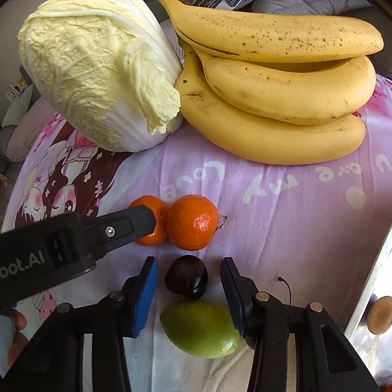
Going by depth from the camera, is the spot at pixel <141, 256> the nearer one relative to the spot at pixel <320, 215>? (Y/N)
N.

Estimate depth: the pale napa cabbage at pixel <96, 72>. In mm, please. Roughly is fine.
76mm.

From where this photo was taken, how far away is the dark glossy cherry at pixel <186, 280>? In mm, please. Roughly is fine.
105mm.

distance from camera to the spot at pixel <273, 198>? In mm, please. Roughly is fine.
126mm.

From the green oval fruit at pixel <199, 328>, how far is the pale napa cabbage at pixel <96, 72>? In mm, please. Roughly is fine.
157mm.

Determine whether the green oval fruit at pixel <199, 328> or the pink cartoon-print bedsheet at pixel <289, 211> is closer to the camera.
The green oval fruit.

